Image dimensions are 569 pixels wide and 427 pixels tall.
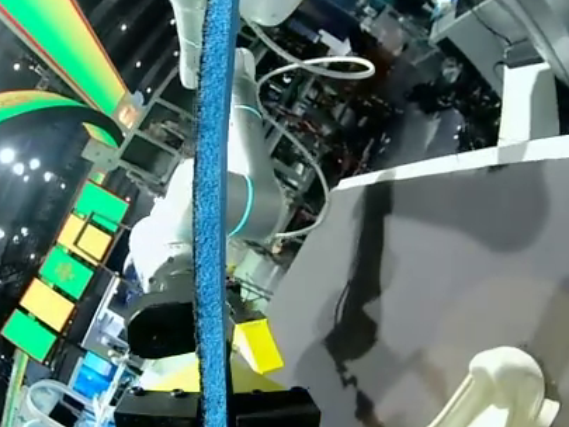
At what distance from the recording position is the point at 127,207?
19.878 feet

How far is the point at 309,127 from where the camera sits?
2400 mm

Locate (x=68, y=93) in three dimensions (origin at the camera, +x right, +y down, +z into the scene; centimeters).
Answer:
(-391.7, -249.2, 424.3)

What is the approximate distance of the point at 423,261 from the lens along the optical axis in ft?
1.433

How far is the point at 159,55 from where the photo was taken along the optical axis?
6.117 metres

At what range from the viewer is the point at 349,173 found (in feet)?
9.018

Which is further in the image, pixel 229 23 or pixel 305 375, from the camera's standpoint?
pixel 305 375

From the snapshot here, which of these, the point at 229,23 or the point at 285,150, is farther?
the point at 285,150

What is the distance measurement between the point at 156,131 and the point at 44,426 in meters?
5.283

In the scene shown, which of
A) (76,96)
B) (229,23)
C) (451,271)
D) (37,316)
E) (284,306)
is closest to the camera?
(229,23)

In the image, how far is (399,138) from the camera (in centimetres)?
232.6

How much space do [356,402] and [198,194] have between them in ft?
1.404

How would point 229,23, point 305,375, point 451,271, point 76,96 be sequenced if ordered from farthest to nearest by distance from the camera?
point 76,96
point 305,375
point 451,271
point 229,23

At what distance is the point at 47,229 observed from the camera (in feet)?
18.172

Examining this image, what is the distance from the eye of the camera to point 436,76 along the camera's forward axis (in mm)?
1872

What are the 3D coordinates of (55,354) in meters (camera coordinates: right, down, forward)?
(-5.309, 3.255, 4.879)

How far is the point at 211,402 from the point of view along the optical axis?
0.070m

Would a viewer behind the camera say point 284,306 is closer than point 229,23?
No

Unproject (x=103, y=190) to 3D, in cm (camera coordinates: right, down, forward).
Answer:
(-404.9, -63.6, 585.8)

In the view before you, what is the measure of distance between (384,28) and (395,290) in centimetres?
384.9

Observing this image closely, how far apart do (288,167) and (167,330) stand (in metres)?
2.318

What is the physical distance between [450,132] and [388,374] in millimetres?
1822

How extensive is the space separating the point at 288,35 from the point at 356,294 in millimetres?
2433
